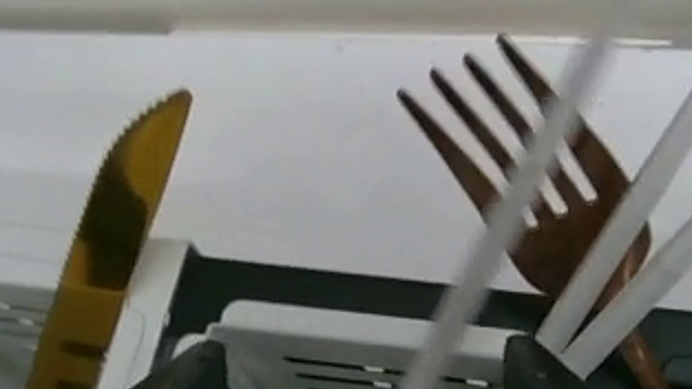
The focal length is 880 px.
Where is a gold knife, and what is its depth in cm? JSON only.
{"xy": [116, 264], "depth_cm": 19.1}
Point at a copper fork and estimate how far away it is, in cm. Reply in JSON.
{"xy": [589, 233], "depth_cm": 16.0}
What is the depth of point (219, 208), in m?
0.360
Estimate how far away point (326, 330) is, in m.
0.187
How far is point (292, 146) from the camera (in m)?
0.368
